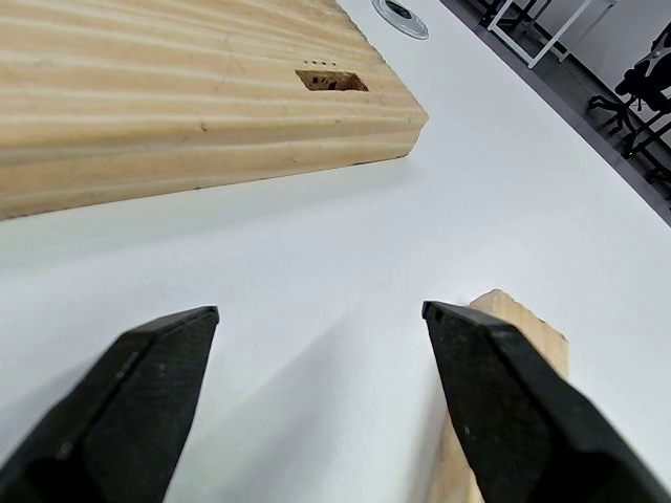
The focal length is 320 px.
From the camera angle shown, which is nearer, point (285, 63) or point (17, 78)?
point (17, 78)

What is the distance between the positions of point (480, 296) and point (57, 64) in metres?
0.197

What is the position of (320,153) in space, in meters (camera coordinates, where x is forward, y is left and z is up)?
(0.162, 0.006, 0.063)

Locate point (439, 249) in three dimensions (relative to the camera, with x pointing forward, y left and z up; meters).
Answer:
(0.179, -0.061, 0.015)

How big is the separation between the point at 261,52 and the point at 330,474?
0.180 meters

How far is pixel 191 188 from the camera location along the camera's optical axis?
0.136 meters

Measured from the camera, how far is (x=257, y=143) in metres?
0.134

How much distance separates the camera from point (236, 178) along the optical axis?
0.145 m

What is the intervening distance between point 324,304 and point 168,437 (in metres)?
0.075

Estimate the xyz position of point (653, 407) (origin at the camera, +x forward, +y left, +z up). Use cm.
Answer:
(18.3, -18.9, -7.6)

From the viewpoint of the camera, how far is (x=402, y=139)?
0.634 feet

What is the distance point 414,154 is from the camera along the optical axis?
0.212m

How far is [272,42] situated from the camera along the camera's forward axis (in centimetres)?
15.9

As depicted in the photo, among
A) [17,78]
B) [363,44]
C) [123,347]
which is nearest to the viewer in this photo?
[123,347]

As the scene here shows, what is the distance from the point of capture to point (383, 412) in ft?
0.403

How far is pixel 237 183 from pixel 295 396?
0.098 meters

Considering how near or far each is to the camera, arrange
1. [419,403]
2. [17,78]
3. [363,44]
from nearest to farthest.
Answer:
1. [17,78]
2. [419,403]
3. [363,44]

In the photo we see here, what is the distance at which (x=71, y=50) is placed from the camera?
104 millimetres

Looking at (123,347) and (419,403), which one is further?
(419,403)

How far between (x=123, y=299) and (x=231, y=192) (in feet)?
0.210

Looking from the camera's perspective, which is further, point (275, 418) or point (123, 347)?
point (275, 418)

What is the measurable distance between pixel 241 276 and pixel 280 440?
2.41 inches

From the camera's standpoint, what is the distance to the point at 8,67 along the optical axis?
92 millimetres
